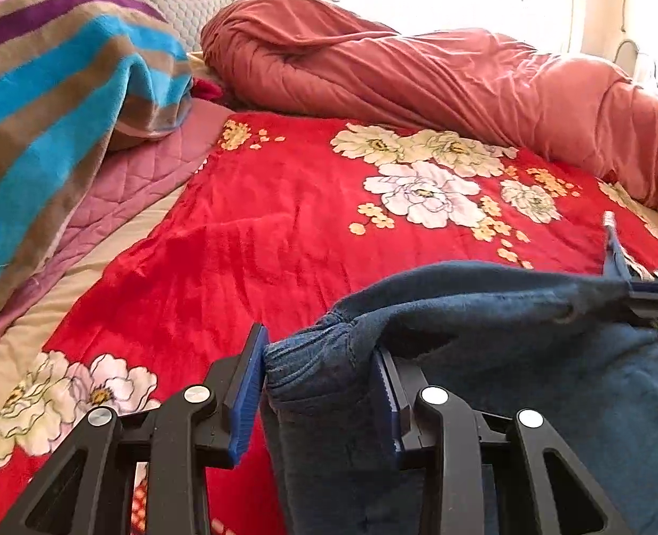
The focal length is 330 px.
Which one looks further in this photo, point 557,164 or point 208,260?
point 557,164

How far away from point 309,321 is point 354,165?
27.9cm

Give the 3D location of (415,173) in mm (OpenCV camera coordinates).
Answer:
(124, -132, 440)

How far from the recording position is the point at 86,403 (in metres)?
0.164

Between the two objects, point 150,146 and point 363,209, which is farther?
point 150,146

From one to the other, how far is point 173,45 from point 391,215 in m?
0.457

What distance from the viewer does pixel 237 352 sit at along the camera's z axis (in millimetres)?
214

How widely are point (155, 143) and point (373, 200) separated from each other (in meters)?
0.325

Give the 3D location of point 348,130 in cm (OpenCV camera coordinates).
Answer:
(3.6, -23.5, 53.2)

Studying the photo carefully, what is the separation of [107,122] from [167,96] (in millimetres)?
180

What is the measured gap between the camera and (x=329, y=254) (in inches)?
11.85

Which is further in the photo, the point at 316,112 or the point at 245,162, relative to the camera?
the point at 316,112

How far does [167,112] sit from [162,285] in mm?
306

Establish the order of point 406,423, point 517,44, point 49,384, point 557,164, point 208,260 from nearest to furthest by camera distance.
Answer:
1. point 406,423
2. point 49,384
3. point 208,260
4. point 557,164
5. point 517,44

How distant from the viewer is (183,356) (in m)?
0.205

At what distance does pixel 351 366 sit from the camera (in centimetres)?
10.2

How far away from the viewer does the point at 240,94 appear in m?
0.615

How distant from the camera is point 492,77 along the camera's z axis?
54.3 centimetres

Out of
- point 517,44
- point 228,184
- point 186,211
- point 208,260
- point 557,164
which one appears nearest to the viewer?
point 208,260

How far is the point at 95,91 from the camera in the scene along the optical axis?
0.801 ft

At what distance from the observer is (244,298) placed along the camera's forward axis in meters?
0.254

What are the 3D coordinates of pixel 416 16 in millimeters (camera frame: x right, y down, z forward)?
(650, -1767, 1773)

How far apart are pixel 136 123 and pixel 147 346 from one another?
298 mm
